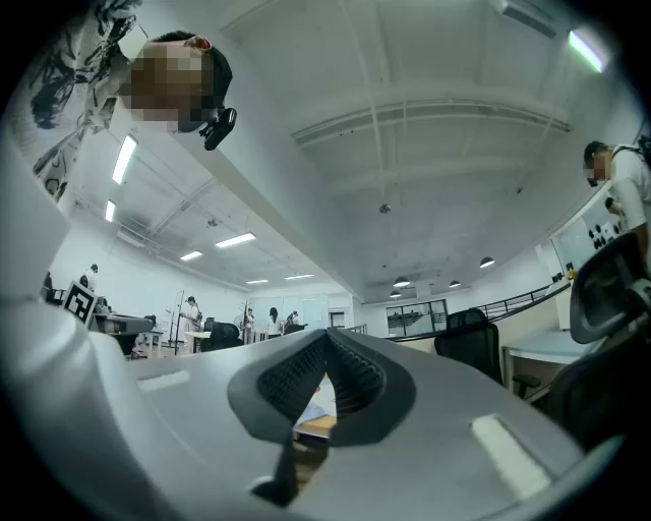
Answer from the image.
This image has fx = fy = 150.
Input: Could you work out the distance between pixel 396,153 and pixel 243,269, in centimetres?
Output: 678.8 cm
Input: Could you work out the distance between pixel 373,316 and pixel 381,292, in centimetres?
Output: 114.7 cm
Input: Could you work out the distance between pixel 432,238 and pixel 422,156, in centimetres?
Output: 308.4 cm
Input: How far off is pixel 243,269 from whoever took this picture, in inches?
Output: 249.9 in
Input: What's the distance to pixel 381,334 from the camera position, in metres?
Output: 5.892 m
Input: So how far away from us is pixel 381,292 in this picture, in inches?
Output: 259.8 in
